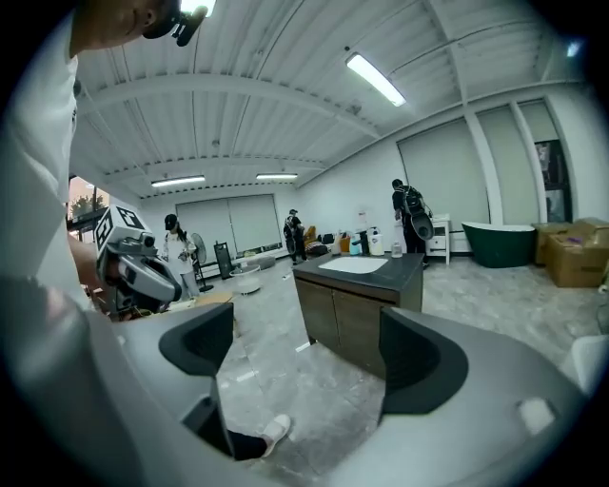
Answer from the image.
Q: How far into the scene is the bottles seen at (376, 245), counting from the camera? Answer in feet.
A: about 3.1 feet
Q: Looking at this photo, what's the depth of pixel (348, 137)? Answer in feet.
A: about 9.6 feet
Q: Length of the straight line joining pixel (297, 254) and the bottles seen at (376, 245)? Answer in feet.
A: about 11.2 feet
